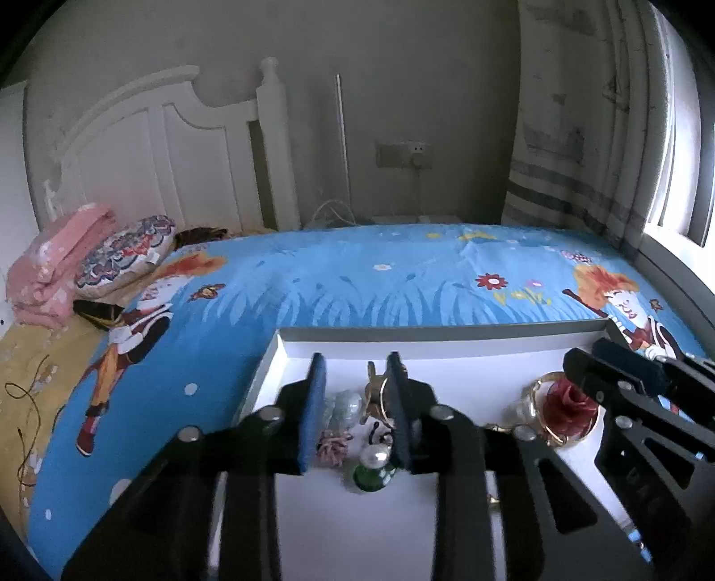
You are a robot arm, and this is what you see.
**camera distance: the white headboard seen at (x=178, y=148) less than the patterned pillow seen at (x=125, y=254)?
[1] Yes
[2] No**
2

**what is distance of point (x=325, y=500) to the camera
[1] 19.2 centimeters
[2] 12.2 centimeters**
2

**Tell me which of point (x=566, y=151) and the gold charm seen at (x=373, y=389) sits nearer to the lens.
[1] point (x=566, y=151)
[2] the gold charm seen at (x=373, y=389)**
2

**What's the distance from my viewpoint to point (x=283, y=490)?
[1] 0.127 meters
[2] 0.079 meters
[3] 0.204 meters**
1

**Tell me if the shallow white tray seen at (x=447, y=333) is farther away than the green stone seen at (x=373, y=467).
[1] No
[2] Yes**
2

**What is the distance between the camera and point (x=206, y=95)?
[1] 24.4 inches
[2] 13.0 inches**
1

